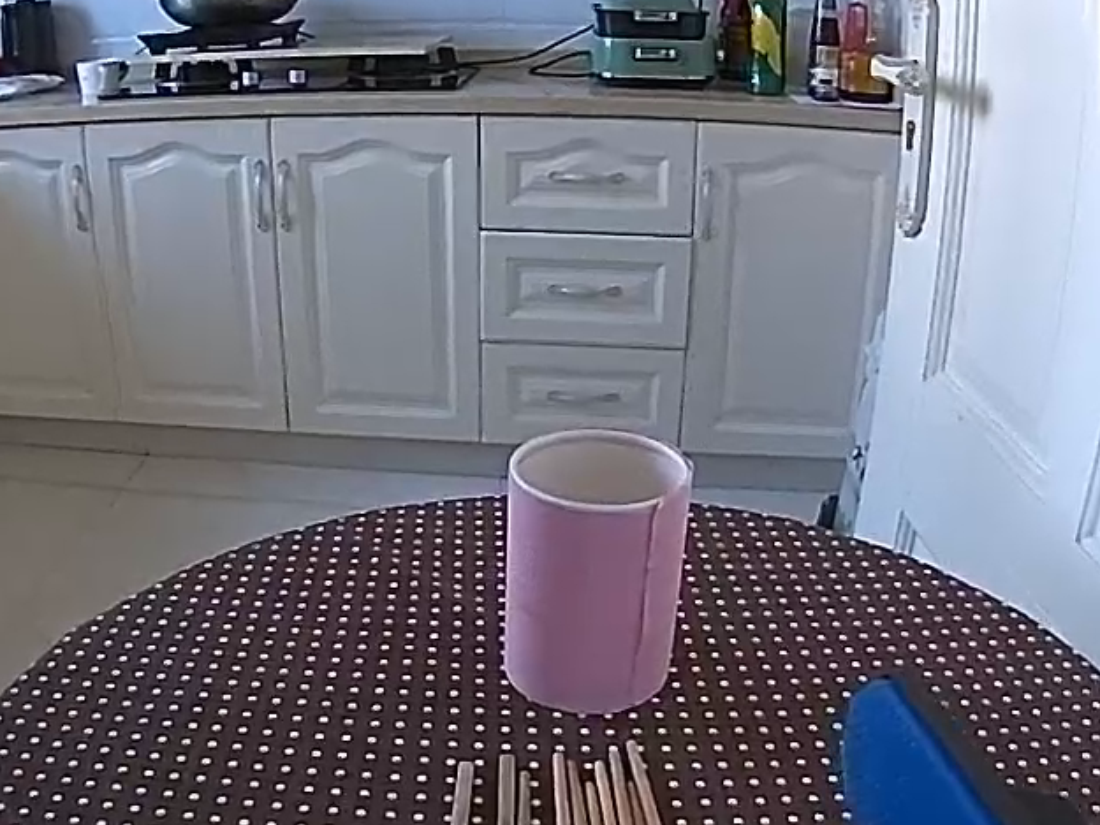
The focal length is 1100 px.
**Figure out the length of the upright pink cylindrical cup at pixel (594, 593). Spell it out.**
five inches

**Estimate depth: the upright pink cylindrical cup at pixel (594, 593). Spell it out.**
eighteen inches

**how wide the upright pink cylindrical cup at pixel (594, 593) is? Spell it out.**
three inches

